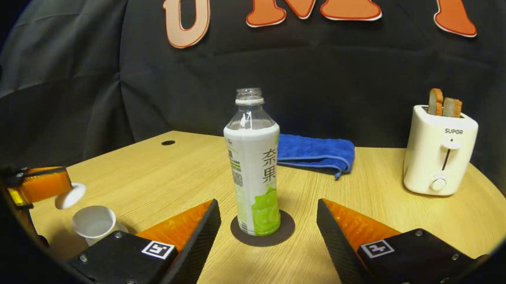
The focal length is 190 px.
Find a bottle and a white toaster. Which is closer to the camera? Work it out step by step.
Bottle: at (253, 130), depth ≈ 16.7 cm
White toaster: at (423, 161), depth ≈ 22.1 cm
Compare the depths: 16.7 < 22.1
Answer: bottle
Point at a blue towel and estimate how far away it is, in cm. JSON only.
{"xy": [305, 152], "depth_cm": 40.3}
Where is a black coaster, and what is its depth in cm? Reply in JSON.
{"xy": [258, 241], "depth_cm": 19.9}
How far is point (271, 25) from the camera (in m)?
0.443
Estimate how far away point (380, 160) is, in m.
0.393
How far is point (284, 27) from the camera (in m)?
0.432
